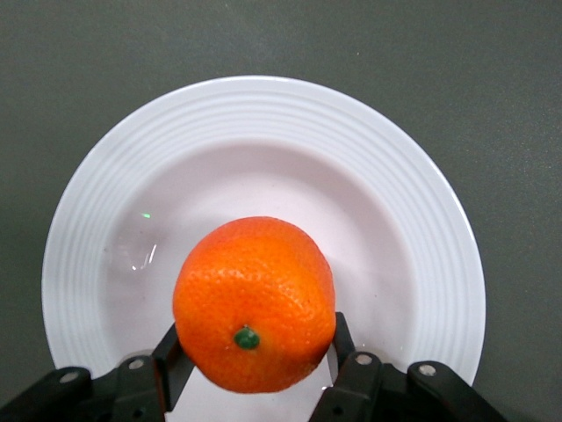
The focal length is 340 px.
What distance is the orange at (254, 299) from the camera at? 114 mm.
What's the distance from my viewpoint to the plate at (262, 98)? I'd say 160 mm.
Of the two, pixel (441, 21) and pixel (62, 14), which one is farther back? I think pixel (62, 14).
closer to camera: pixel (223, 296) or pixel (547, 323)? The closer one is pixel (223, 296).
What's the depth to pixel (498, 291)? 182 mm, roughly.
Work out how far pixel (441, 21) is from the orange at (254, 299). Roughly 174 mm.
